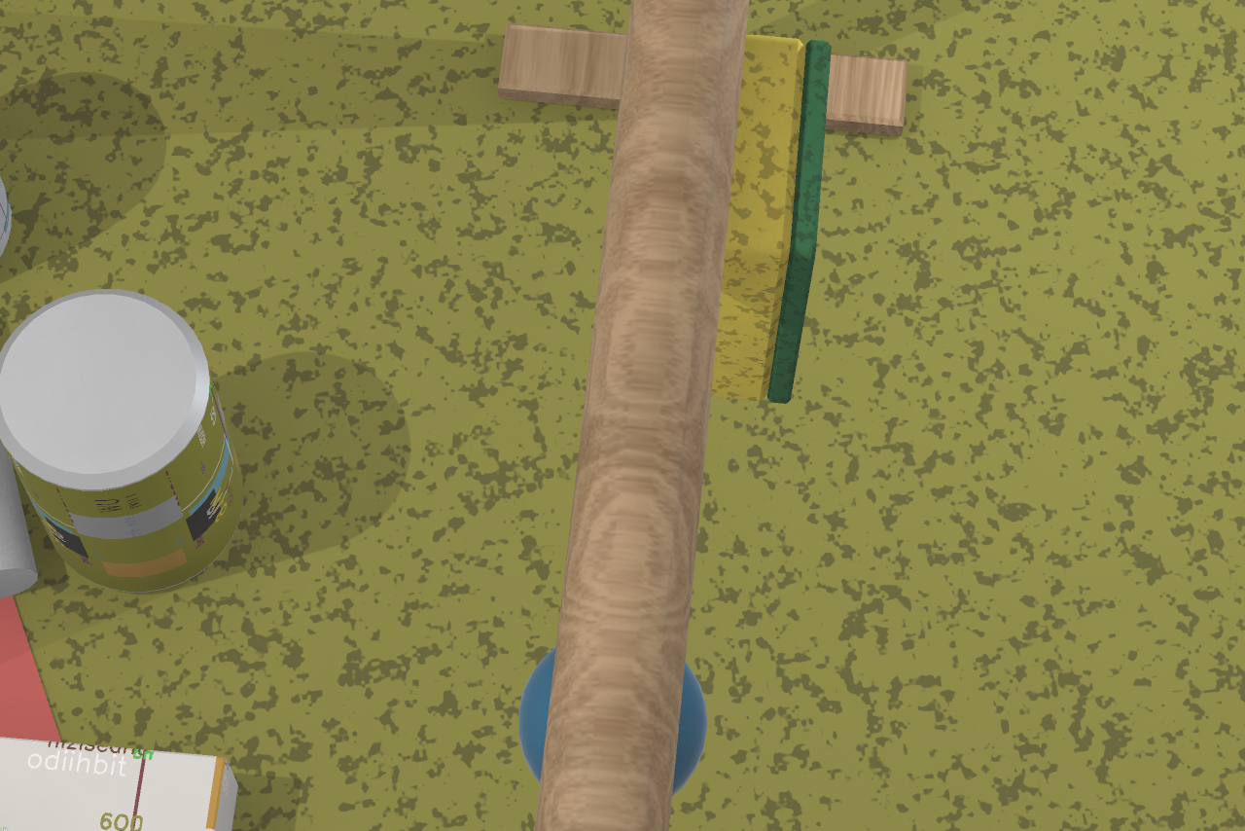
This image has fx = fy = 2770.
Input: What depth does the camera see the can at (120,439) at?
Output: It's about 922mm away.
Input: Is the surface at (776,264) more in the foreground than the surface at (367,472)?
Output: Yep.
Input: In three-dimensional space, how far apart are the can at (120,439) and the surface at (679,301)?
Output: They're about 364mm apart.
Input: Give me the range from the camera to the surface at (1146,155).
Output: About 1094mm.
